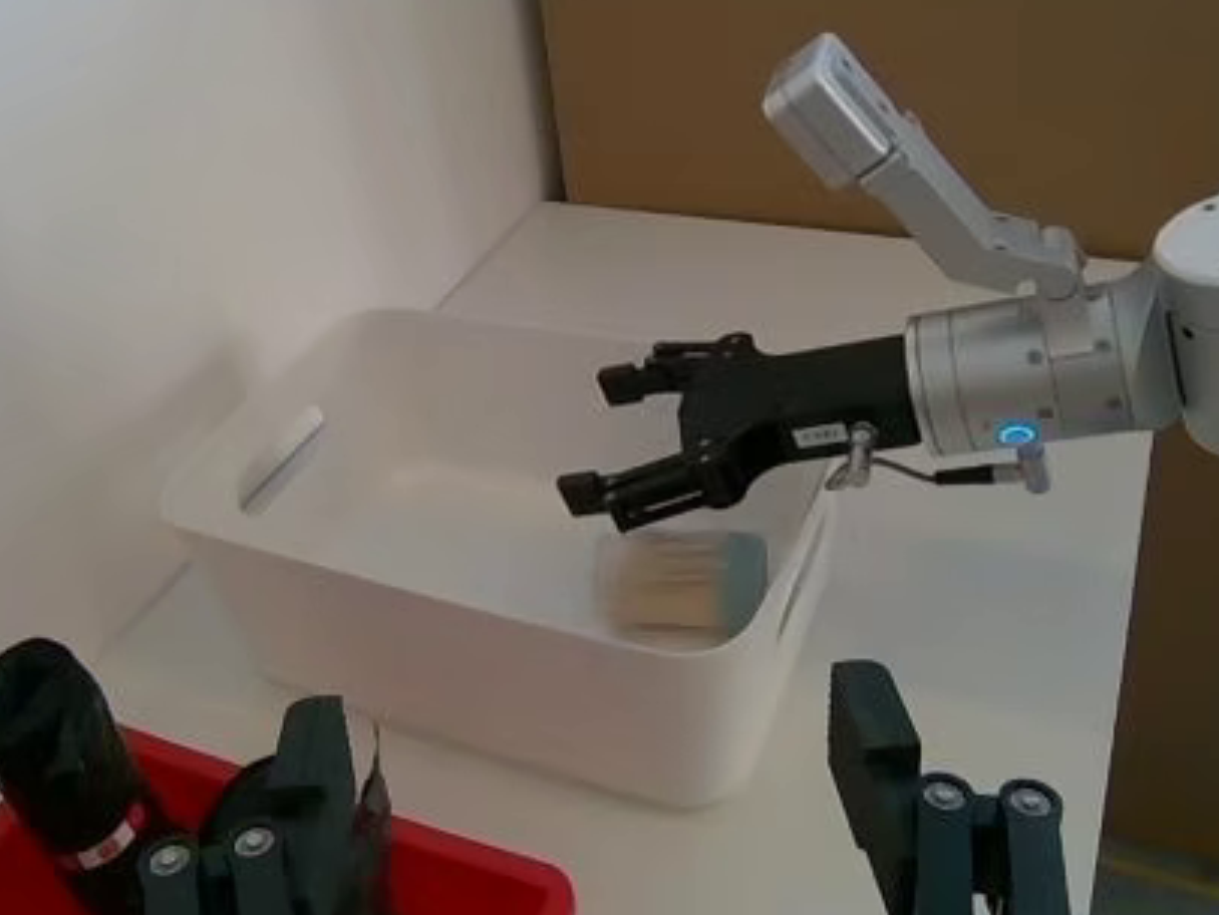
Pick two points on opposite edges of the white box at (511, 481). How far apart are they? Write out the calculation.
True span ≈ 21.5 cm
Opposite edges: (436, 732), (556, 335)
Span in pixels = √((556 − 436)² + (732 − 335)²) = 415 px
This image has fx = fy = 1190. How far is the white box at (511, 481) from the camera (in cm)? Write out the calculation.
Distance from the camera = focal length × true span ÷ span in pixels = 1190 × 21.5 ÷ 415 = 61.7 cm
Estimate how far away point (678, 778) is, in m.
0.495
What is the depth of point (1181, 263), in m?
0.401
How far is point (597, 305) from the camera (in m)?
0.874
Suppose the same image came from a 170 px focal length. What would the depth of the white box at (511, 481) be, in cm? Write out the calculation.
Distance from the camera = focal length × true span ÷ span in pixels = 170 × 21.5 ÷ 415 = 8.8 cm
